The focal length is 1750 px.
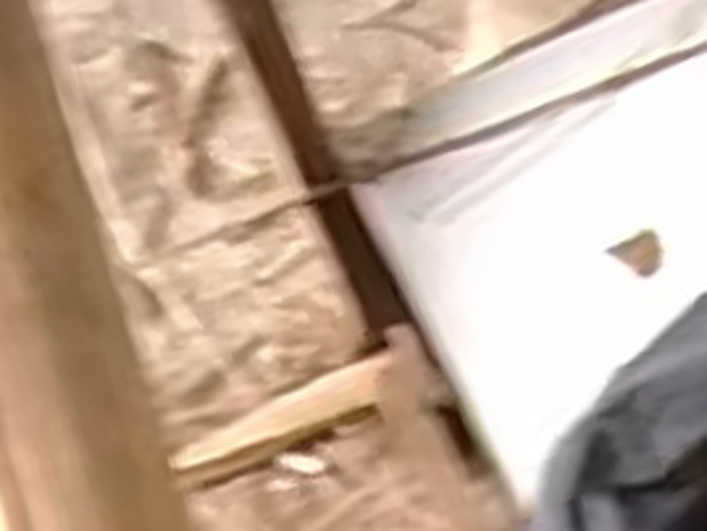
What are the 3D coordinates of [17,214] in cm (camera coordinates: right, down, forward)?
(-11.1, -1.7, 60.1)

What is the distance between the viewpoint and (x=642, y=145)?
0.717 m

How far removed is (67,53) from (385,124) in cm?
35.6

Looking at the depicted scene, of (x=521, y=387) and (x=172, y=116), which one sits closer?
(x=521, y=387)

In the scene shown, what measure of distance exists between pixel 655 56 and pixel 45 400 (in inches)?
12.00

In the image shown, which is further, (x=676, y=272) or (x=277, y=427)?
(x=277, y=427)

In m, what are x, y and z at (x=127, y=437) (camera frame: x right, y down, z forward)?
(-0.075, 0.058, 0.599)

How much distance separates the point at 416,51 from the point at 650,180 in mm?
339

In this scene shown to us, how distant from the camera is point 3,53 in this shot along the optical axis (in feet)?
2.047

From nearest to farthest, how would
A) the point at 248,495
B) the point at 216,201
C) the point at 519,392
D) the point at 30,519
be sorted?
the point at 30,519
the point at 519,392
the point at 248,495
the point at 216,201

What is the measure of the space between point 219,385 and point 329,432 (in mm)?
62

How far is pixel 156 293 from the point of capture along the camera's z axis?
940 millimetres

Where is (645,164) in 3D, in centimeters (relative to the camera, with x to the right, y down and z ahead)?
(12.0, -4.2, 71.3)

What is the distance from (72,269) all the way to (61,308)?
0.014 metres

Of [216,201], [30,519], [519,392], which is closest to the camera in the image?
[30,519]

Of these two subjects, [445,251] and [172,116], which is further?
[172,116]

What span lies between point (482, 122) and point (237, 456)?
0.234m

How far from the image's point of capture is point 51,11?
1.057m

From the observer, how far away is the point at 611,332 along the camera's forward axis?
0.674m

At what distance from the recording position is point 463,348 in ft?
2.253

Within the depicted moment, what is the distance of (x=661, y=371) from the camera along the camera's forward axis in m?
0.563

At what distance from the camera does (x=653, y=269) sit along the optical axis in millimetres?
684

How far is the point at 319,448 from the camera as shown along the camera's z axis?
887 mm
